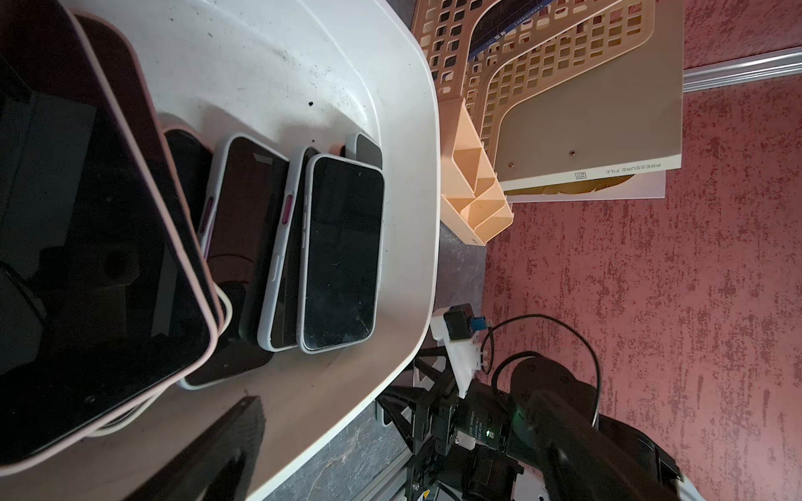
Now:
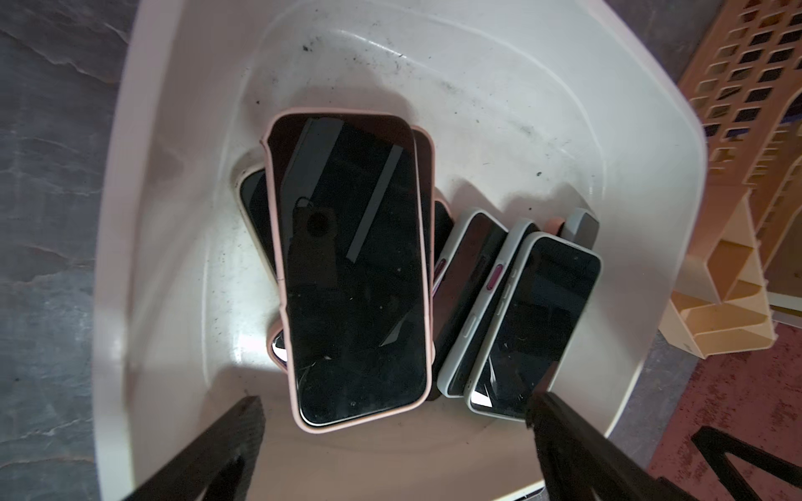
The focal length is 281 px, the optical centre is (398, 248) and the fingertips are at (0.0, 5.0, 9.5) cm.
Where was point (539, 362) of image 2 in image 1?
[359, 281]
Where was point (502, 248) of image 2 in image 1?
[287, 178]
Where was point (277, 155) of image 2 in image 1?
out of view
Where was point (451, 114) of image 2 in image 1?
[164, 20]
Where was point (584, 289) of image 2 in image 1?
[376, 202]
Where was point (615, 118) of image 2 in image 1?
[356, 38]
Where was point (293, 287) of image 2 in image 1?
out of view
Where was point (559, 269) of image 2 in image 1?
[349, 188]
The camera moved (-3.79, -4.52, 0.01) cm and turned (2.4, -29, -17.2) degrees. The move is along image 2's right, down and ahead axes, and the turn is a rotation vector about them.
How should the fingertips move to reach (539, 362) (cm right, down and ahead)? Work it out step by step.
In image 1: (359, 281)
Lens distortion: small, but non-square pixels can throw off triangulation
Depth by eye ≈ 23.7 cm
Right of the camera ≈ 12.0 cm
Down from the camera ≈ 9.0 cm
Offset = (right, down, depth) - fingertips = (12.0, 9.0, 23.7) - (0.0, 5.0, 9.5) = (12.0, 4.0, 14.2) cm
Between the fingers? no
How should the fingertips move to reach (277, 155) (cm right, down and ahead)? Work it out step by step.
In image 1: out of view, so can't triangulate
Depth by eye ≈ 12.8 cm
Right of the camera ≈ -5.5 cm
Down from the camera ≈ -4.0 cm
Offset = (right, down, depth) - fingertips = (-5.5, -4.0, 12.8) - (0.0, 5.0, 9.5) = (-5.5, -9.0, 3.3) cm
Between the fingers? no
